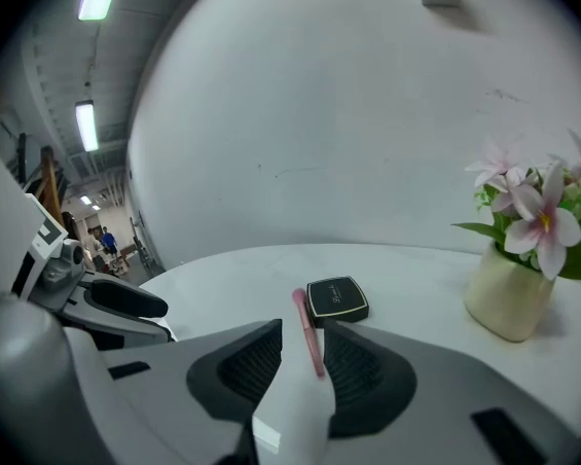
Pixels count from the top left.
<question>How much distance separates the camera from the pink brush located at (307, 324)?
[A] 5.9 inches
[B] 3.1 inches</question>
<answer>A</answer>
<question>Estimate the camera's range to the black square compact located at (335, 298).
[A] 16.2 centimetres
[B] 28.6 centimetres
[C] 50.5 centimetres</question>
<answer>A</answer>
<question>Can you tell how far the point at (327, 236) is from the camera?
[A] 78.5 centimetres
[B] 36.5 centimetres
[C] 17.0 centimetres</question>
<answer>B</answer>
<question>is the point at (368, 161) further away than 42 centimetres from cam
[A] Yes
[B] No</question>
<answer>B</answer>
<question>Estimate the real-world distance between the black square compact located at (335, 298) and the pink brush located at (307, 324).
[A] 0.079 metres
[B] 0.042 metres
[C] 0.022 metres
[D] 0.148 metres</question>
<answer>B</answer>
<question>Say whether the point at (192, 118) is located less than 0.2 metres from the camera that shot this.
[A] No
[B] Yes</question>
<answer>A</answer>
